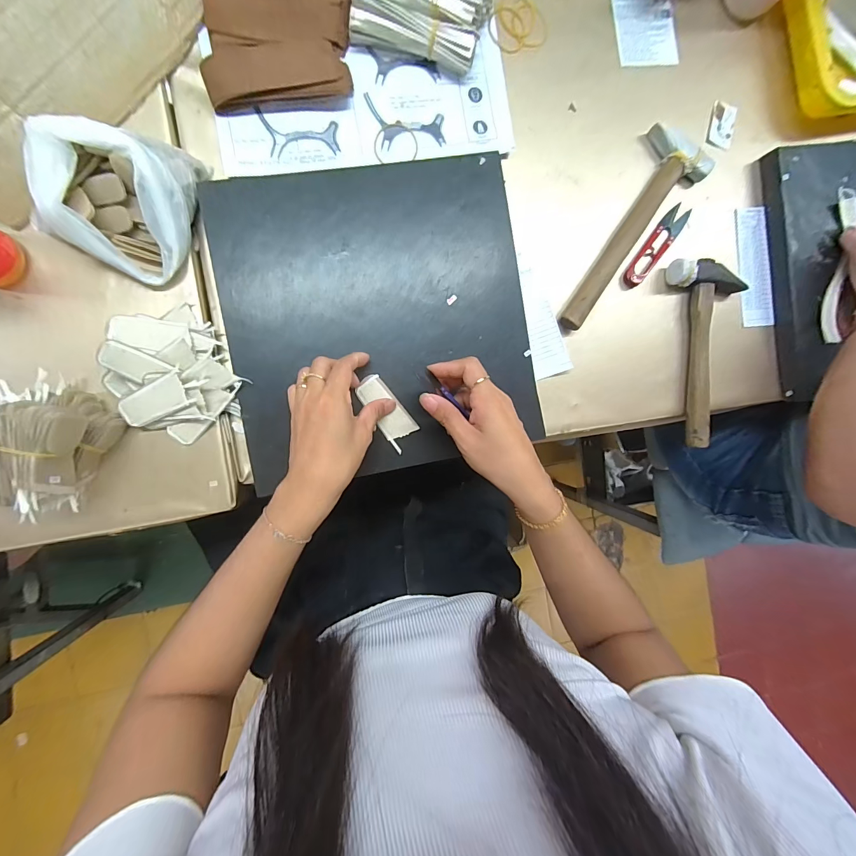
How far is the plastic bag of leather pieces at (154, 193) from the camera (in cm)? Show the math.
Edges: (23, 161), (193, 218)
Physical size ≈ 16.2 cm
Apparent size = √((193 − 23)² + (218 − 161)²) = 179 px
Focal length ≈ 360 px
Distance from the camera = focal length × physical size ÷ apparent size = 360 × 16.2 ÷ 179 = 32.6 cm
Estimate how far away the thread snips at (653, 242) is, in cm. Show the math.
Edges: (690, 208), (629, 289)
Physical size ≈ 11.9 cm
Apparent size = √((690 − 629)² + (289 − 208)²) = 101 px
Distance from the camera = focal length × physical size ÷ apparent size = 360 × 11.9 ÷ 101 = 42.4 cm
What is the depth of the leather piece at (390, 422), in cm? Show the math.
Edges: (362, 379), (407, 436)
Physical size ≈ 7.4 cm
Apparent size = √((407 − 362)² + (436 − 379)²) = 73 px
Distance from the camera = focal length × physical size ÷ apparent size = 360 × 7.4 ÷ 73 = 36.5 cm
